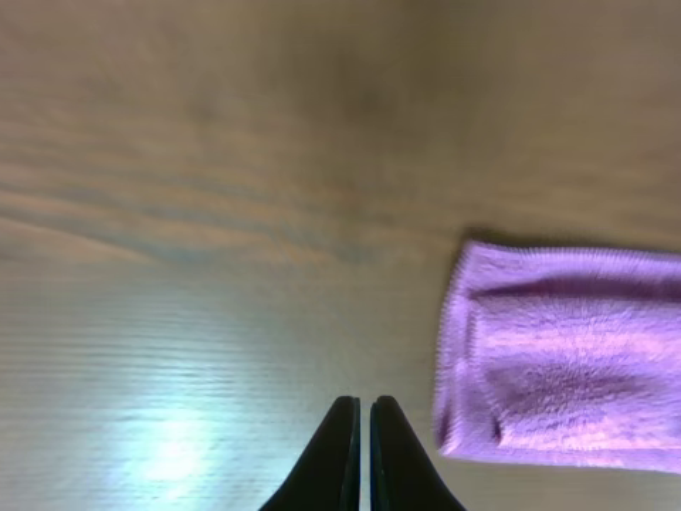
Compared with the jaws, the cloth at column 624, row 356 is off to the right.
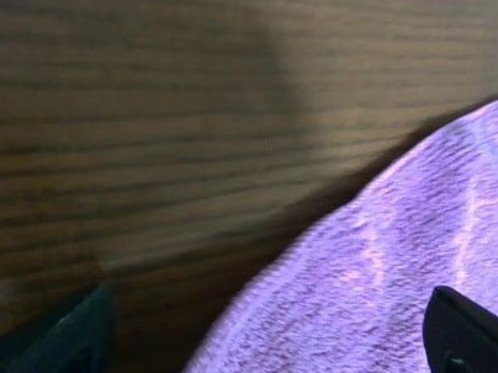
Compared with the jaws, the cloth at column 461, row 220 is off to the right.
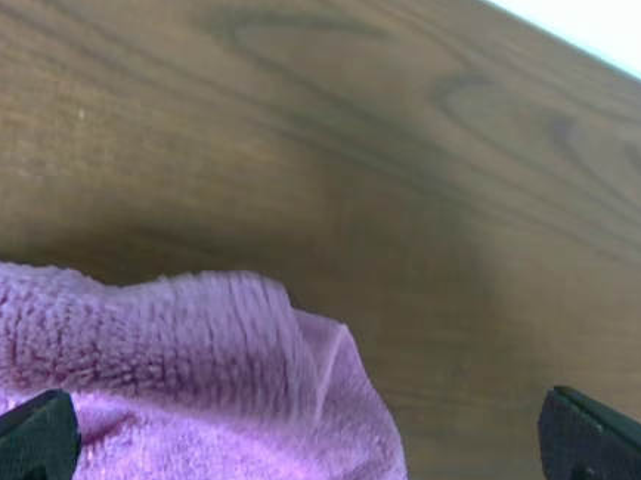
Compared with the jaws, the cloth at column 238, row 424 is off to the left.
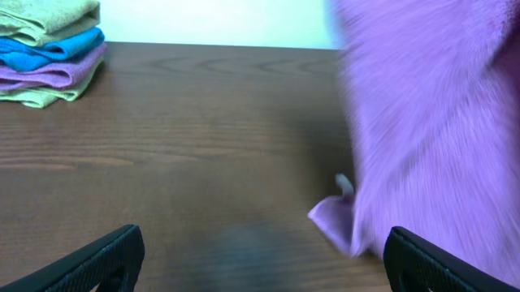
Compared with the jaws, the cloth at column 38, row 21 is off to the left.
